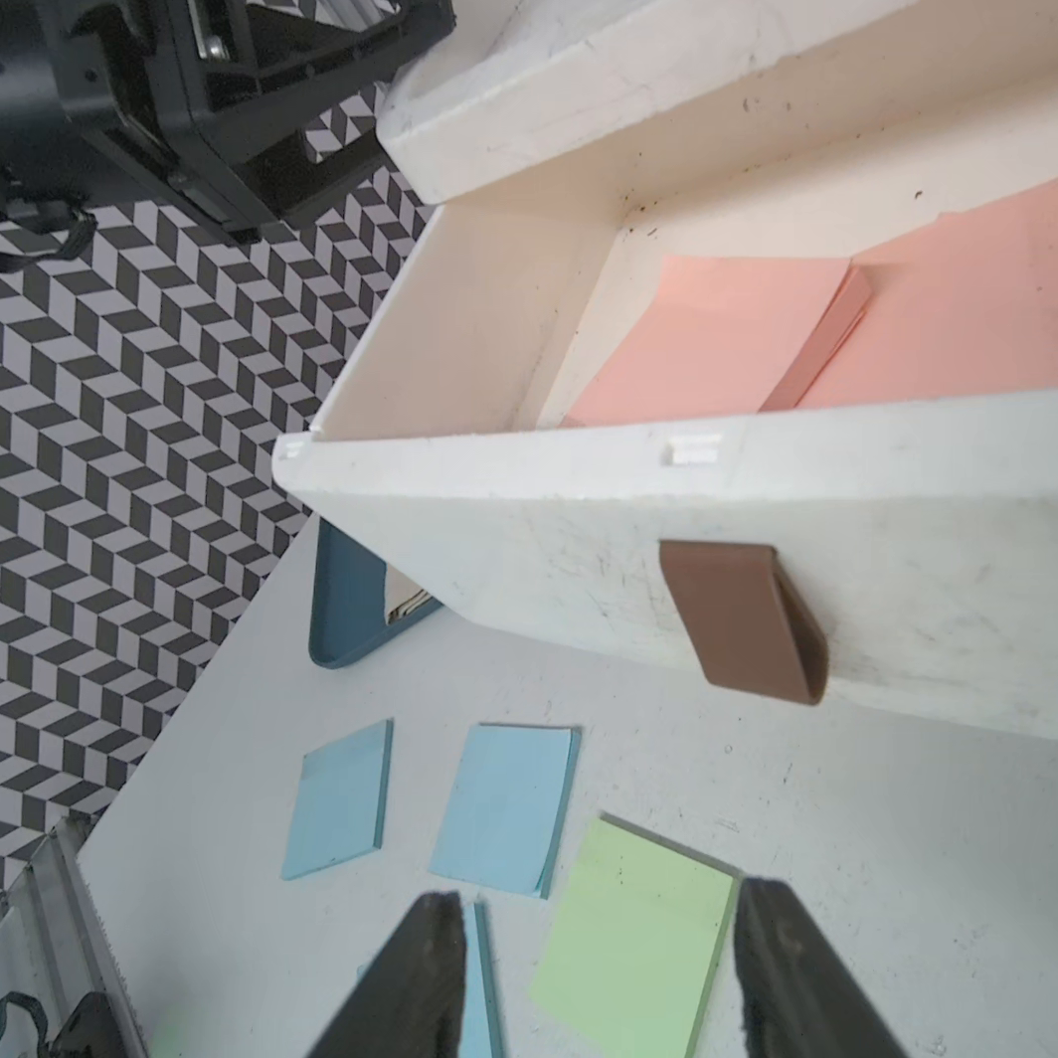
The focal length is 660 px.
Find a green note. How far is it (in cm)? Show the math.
Location: (639, 947)
Endpoints: (551, 929), (711, 984)
Span in pixels = √((711 - 551)² + (984 - 929)²) = 169 px
True span ≈ 7.4 cm
Distance from the camera = focal length × true span / span in pixels = 660 × 7.4 / 169 = 28.9 cm
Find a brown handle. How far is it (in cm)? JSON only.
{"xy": [741, 617], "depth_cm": 11.1}
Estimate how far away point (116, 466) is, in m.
0.576
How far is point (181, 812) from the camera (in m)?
0.502
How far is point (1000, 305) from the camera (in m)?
0.142
